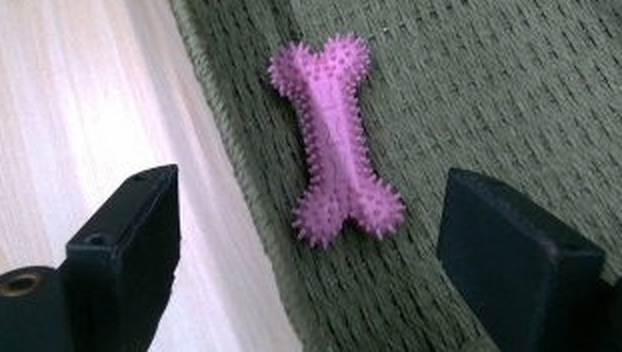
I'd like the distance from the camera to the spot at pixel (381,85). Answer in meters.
Approx. 0.271 m.
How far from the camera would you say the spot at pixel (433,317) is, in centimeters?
Approx. 24.5 cm.
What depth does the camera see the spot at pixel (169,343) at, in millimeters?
Approx. 250 mm.
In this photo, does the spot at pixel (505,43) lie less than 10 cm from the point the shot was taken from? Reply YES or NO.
NO.
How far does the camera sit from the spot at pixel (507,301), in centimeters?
Approx. 8.0 cm.
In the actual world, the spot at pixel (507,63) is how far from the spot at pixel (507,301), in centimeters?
Approx. 22.6 cm.
